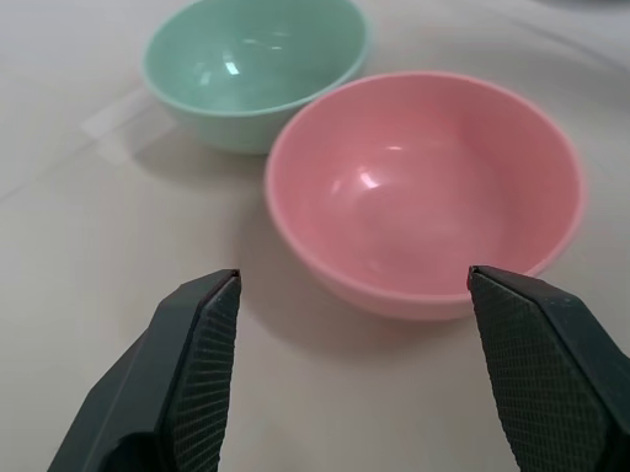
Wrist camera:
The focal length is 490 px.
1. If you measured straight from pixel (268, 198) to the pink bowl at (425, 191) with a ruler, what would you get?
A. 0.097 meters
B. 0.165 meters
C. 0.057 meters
A
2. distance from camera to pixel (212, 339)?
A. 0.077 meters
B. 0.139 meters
A
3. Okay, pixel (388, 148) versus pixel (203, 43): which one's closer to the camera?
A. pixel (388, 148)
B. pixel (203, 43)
A
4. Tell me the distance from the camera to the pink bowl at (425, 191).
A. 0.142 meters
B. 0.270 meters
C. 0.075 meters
B
